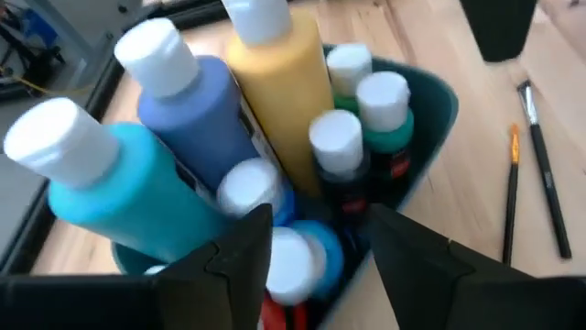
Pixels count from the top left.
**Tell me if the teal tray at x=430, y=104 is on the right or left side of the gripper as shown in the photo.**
right

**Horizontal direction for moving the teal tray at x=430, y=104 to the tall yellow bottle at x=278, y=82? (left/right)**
left

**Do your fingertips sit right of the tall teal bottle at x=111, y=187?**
yes

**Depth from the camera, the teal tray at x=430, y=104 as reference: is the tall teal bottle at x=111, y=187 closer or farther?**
closer

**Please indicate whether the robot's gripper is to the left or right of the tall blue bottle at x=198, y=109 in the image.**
right

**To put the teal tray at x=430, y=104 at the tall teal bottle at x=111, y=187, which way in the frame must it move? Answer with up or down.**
down

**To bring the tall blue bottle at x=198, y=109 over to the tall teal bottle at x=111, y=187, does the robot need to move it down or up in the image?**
down

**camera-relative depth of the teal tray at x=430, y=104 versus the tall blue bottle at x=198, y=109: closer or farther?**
farther

